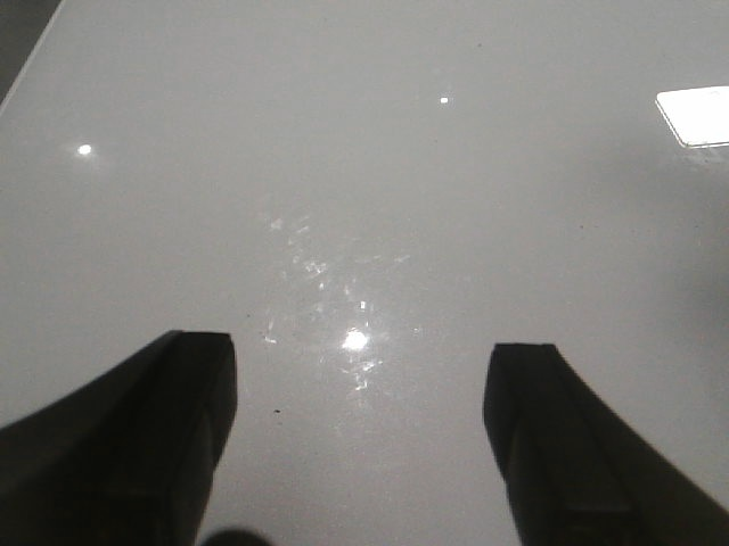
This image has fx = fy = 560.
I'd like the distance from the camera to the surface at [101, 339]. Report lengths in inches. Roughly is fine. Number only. 14
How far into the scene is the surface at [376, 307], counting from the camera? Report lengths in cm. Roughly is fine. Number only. 36
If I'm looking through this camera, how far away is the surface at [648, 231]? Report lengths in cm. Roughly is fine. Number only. 38
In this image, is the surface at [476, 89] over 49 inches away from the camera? no
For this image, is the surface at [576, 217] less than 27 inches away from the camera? yes
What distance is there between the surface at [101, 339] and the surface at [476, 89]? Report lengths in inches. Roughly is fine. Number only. 14
